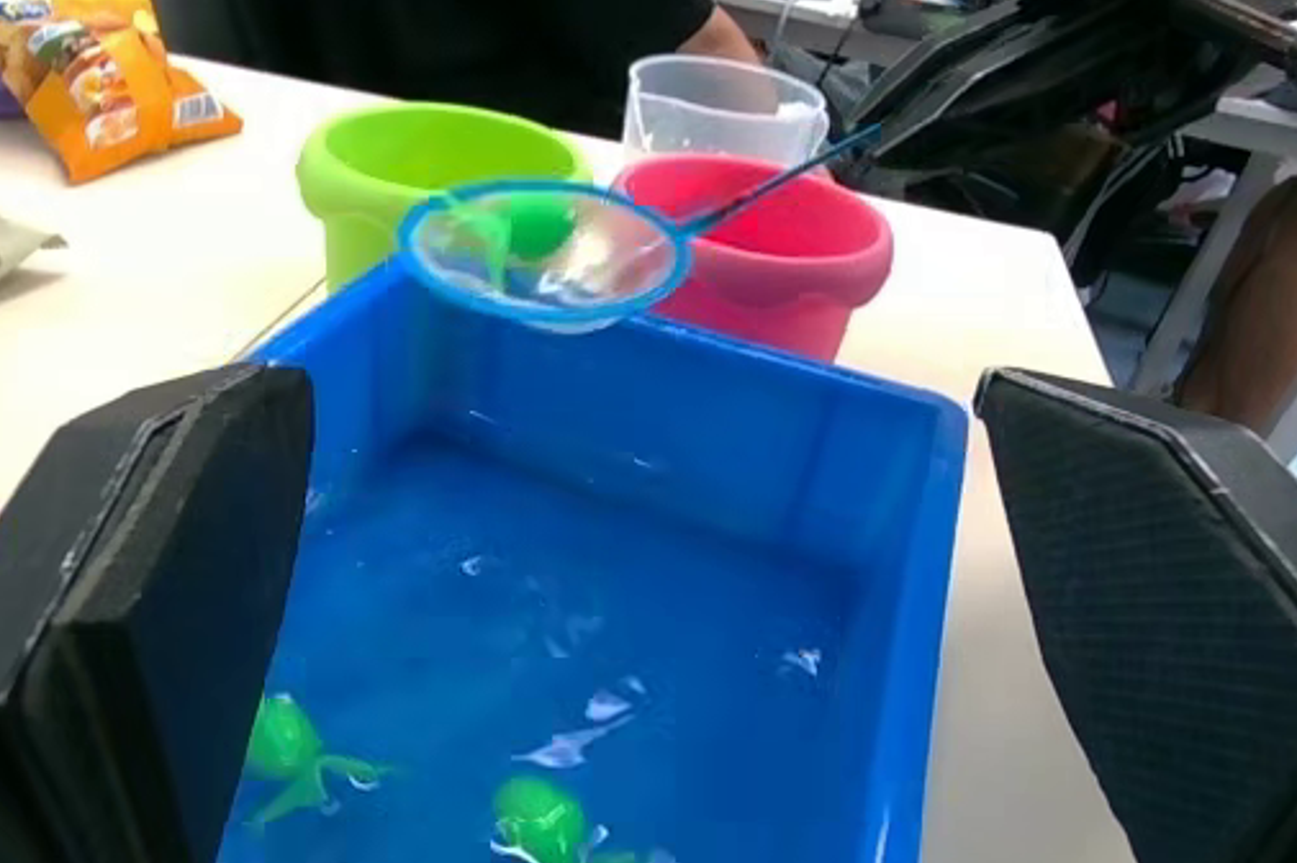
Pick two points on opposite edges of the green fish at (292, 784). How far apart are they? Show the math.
Actual size ≈ 2.4 cm
Edge pixels: (263, 826), (322, 742)
Size in the image = √((322 - 263)² + (826 - 742)²) = 103 px
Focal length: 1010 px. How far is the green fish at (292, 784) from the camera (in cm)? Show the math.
Distance from the camera = focal length · actual size / size in the image = 1010 · 2.4 / 103 = 23.5 cm
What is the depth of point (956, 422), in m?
0.29
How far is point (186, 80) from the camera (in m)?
0.62
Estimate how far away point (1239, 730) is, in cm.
6.4
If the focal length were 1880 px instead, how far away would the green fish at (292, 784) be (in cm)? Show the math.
Distance from the camera = focal length · actual size / size in the image = 1880 · 2.4 / 103 = 43.8 cm
